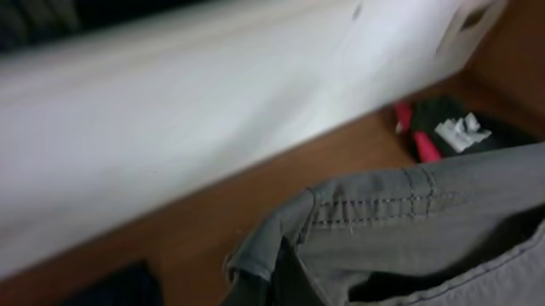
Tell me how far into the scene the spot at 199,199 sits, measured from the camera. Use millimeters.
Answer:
Somewhere near 681 millimeters.
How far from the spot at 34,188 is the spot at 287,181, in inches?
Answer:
That's roughly 19.8 inches.
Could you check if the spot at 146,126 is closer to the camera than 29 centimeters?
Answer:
no
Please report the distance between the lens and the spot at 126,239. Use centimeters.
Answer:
I'd say 62.0 centimeters.
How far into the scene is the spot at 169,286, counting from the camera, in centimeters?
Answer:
Depth: 55.8 centimeters.
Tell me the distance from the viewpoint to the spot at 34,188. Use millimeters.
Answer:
That's 456 millimeters.
